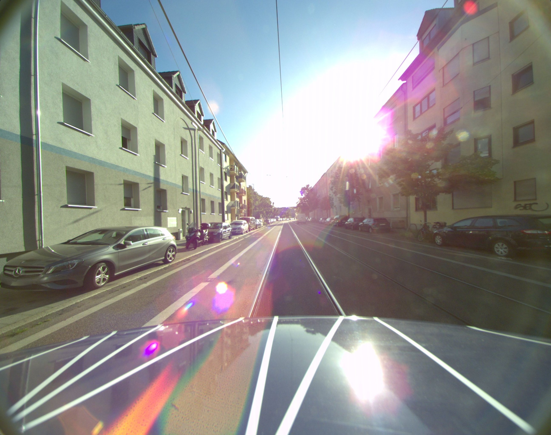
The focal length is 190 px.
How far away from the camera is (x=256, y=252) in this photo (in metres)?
9.76

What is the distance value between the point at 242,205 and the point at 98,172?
2667cm

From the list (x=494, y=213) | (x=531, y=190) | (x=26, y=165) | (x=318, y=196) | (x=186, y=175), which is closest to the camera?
(x=26, y=165)

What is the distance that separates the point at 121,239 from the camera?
5.52 metres

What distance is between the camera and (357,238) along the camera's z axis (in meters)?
14.5

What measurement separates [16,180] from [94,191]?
7.83 feet

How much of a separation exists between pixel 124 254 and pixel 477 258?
12137mm

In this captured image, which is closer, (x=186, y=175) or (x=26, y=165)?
(x=26, y=165)

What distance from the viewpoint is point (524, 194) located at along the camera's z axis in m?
9.44

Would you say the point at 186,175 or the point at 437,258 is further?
the point at 186,175

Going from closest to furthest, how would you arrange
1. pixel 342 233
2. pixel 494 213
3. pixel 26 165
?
pixel 26 165, pixel 494 213, pixel 342 233

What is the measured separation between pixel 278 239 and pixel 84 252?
11.4 m

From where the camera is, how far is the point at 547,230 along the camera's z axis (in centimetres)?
605

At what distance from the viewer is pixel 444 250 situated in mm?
9274

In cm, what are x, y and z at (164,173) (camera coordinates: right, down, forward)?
(-760, -316, 1307)

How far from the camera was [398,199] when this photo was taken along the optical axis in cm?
2032

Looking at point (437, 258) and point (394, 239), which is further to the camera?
point (394, 239)

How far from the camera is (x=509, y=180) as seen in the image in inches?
395

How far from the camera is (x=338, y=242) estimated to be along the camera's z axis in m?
12.3

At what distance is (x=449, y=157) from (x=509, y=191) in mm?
3796

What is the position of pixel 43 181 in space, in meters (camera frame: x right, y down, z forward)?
(-7.89, -1.28, 6.54)

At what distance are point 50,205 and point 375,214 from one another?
27.9 metres

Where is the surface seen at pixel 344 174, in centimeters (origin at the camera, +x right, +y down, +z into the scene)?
(979, -657, 2802)
